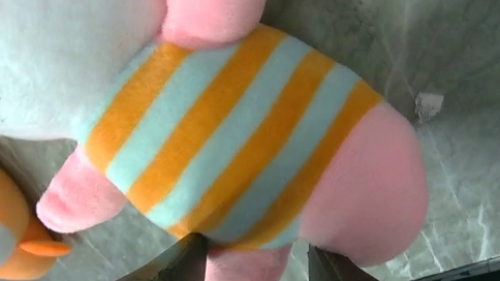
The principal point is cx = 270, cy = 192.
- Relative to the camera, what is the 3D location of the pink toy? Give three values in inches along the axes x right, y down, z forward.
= (-2.3, -1.7, 4.2)
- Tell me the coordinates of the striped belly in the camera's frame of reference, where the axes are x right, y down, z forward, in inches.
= (-0.6, -0.6, 4.7)
